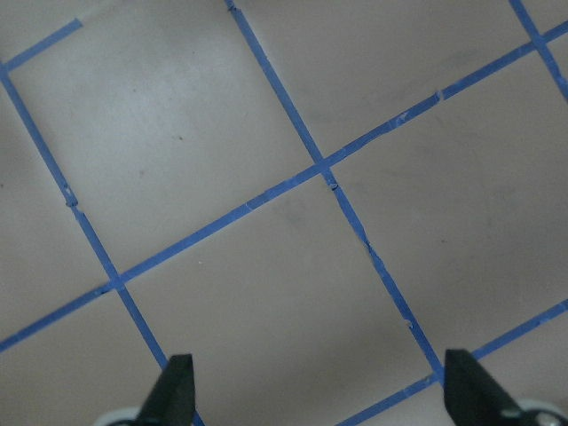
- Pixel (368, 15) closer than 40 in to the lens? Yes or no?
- Yes.
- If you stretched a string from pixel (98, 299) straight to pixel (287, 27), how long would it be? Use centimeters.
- Roughly 33.7 cm.
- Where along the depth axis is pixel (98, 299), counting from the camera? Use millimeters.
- Roughly 426 mm.
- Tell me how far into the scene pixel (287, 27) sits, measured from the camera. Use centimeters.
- Roughly 41.0 cm.
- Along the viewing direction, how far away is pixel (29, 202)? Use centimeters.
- Roughly 42.7 cm.
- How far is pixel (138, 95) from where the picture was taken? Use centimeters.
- Roughly 41.9 cm.
